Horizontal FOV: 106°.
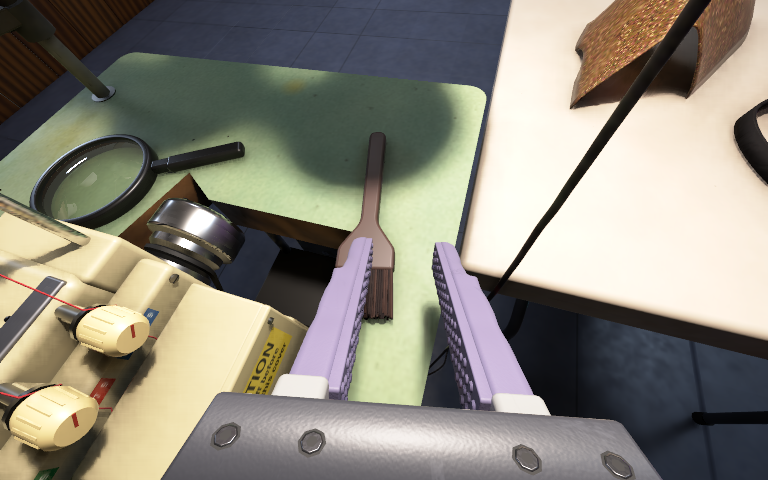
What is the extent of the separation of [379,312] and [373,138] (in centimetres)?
16.2

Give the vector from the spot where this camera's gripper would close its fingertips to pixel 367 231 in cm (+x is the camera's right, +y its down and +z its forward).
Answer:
(-2.3, -1.4, 5.7)

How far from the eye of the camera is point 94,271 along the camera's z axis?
148 millimetres

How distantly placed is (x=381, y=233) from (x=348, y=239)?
0.084 ft

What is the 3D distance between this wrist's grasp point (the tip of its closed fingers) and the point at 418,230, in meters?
0.070

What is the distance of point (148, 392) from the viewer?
14.5cm

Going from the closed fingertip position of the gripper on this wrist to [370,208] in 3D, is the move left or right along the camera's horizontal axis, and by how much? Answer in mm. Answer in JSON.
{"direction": "left", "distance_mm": 22}

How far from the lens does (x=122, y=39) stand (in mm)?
2036

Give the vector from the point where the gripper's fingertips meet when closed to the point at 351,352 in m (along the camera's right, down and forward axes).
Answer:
(-0.021, 0.028, -0.075)

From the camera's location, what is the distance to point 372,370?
0.189 m

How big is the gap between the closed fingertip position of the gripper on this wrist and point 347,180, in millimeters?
123

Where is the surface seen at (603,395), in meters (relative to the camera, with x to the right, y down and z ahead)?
(0.606, 0.429, 0.806)

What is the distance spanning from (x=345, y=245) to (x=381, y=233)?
29mm

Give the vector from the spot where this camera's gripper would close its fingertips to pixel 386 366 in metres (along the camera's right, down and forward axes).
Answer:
(-0.009, 0.074, 0.021)

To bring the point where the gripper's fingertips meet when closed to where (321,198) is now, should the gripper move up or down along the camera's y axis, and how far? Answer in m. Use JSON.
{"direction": "up", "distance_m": 0.044}

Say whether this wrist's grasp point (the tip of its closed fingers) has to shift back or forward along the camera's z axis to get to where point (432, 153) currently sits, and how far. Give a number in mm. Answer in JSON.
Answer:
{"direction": "forward", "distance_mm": 104}

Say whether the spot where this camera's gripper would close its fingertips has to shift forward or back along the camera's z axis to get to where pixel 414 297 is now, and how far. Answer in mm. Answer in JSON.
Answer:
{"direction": "forward", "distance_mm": 41}

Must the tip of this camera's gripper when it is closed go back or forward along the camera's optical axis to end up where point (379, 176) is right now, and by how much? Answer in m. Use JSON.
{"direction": "forward", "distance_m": 0.083}

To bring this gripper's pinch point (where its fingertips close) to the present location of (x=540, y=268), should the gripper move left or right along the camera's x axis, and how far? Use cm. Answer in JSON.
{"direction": "right", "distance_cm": 11.8}

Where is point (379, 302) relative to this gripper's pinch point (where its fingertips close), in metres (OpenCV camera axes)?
(-0.014, 0.035, 0.032)
